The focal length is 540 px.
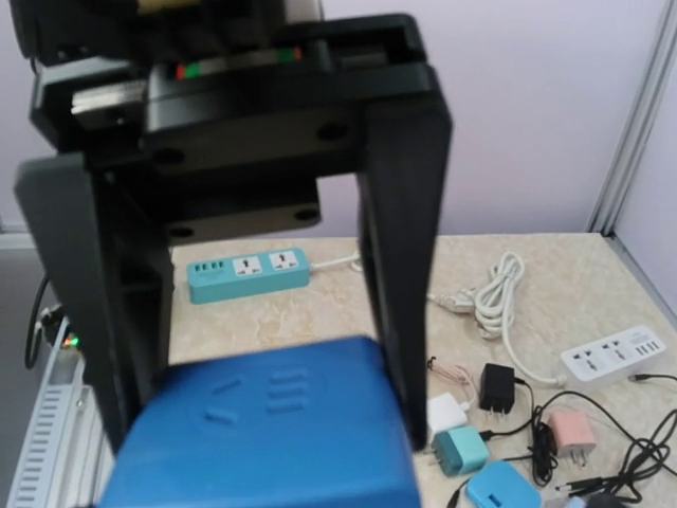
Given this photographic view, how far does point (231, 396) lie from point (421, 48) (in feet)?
0.30

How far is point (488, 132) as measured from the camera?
2.580 ft

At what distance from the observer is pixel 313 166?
0.15 m

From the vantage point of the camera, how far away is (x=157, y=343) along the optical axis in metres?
0.15

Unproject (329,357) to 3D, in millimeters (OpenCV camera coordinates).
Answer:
(-1, 24, 125)

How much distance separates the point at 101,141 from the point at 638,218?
0.91 meters

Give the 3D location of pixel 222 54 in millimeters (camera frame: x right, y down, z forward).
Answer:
(-25, -44, 115)

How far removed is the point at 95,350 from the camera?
4.43 inches

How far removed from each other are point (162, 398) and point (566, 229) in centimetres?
93.3

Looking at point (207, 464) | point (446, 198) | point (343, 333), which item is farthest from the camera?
point (446, 198)

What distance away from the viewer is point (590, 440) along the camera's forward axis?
20.31 inches

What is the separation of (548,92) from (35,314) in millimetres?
764

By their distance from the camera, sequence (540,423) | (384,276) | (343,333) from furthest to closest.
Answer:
(343,333)
(540,423)
(384,276)

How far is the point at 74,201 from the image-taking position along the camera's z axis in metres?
0.11

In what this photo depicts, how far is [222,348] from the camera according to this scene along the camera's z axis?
0.62 m

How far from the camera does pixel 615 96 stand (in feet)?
2.54

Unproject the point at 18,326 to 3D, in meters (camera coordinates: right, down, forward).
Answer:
(-0.394, 0.090, 0.615)

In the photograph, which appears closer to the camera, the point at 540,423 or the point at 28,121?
the point at 540,423

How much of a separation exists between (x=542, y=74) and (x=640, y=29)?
174mm

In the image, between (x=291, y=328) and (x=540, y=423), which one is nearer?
(x=540, y=423)

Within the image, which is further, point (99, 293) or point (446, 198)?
point (446, 198)

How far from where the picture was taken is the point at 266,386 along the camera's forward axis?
0.384 ft

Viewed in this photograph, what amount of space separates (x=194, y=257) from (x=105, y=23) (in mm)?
691
